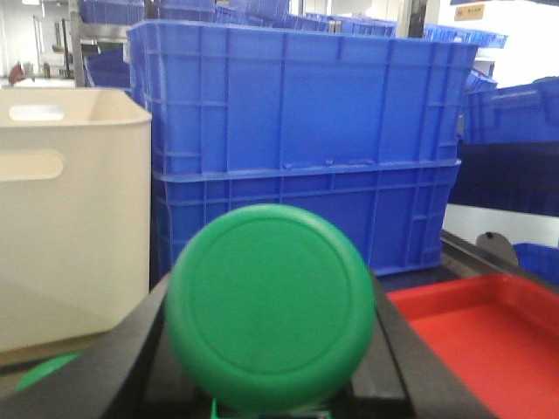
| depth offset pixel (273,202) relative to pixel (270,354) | 0.436 m |
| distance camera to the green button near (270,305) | 0.073 m |
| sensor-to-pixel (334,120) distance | 0.511 m |
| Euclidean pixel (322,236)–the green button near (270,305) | 0.016 m |
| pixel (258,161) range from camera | 0.490 m |
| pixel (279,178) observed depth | 0.501 m |
